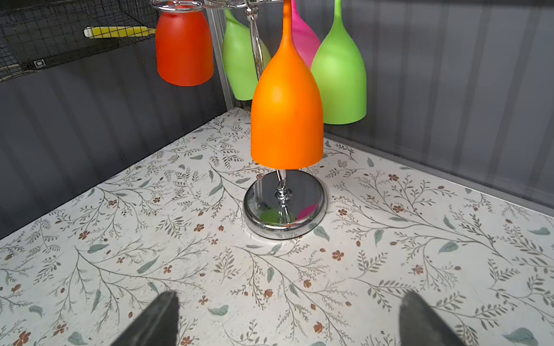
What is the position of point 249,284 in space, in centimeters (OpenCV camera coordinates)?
(-3.8, 14.1, 44.6)

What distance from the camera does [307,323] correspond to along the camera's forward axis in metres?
0.393

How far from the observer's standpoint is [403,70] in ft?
1.753

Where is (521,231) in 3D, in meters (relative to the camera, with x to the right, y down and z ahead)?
(0.355, 0.078, 0.441)

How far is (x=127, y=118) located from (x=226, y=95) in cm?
28.0

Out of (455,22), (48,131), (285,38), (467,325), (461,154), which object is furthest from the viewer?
(48,131)

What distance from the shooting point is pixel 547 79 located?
0.400 metres

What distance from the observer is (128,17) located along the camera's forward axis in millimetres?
617

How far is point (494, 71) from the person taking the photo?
0.438 metres

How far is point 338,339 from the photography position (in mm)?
375

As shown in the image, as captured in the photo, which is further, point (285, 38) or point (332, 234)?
point (332, 234)

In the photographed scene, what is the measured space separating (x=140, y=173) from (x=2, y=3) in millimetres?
359

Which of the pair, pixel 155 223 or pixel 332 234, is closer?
pixel 332 234

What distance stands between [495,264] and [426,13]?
1.181ft

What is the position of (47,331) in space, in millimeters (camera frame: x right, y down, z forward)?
(-299, 191, 440)

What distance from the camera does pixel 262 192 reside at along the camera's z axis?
0.550m

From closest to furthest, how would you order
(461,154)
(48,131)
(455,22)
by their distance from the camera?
(455,22) < (461,154) < (48,131)

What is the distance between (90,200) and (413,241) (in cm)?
60.5

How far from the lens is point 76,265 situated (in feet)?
1.692

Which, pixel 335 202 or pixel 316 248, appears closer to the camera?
pixel 316 248

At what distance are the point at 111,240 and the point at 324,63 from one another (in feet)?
1.466

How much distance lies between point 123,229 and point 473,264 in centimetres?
55.3

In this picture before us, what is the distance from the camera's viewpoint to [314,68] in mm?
388
